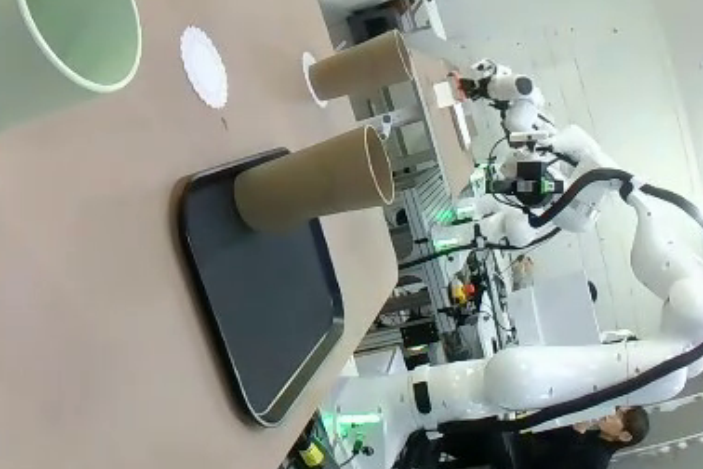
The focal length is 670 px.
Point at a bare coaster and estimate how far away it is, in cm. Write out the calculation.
Position in the image: (205, 66)
Endpoints: (186, 26), (222, 109)
Apparent size = √((222 - 186)² + (109 - 26)²) = 90 px
True size ≈ 10.1 cm
Depth = focal length · true size / apparent size = 670 · 10.1 / 90 = 75.2 cm
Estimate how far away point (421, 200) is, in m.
2.759
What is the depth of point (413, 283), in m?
2.820
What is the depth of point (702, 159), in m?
4.371
